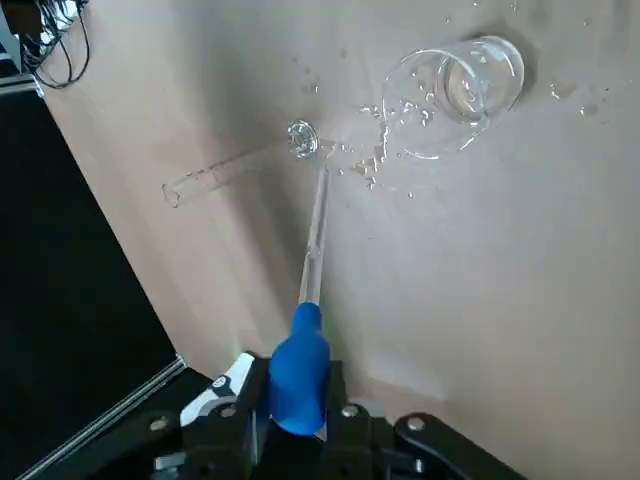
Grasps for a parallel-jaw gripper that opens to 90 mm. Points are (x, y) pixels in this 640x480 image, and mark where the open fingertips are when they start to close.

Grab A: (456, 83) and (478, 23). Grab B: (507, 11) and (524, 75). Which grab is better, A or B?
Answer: A

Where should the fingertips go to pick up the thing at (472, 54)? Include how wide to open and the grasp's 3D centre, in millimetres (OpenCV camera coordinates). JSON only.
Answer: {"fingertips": [[457, 66], [475, 35]], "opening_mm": 27, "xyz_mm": [121, -159, 321]}

